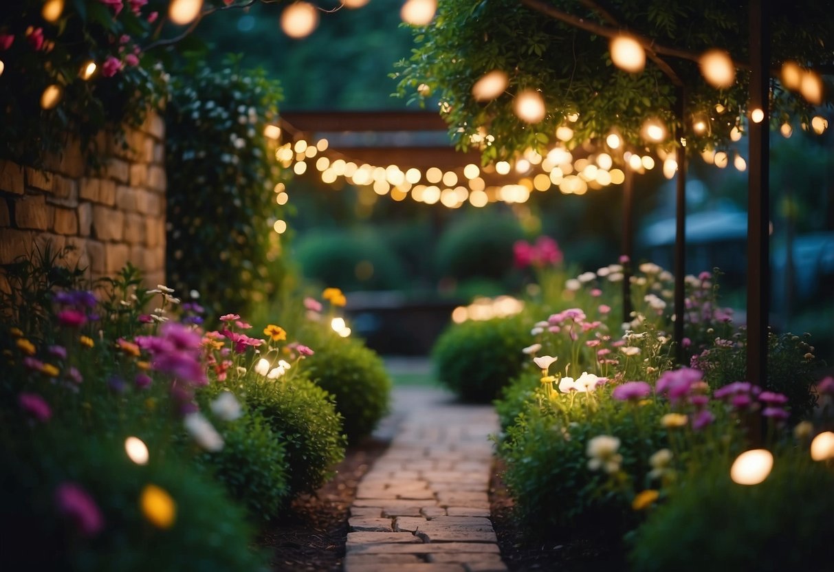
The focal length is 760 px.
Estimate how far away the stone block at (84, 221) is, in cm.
445.3
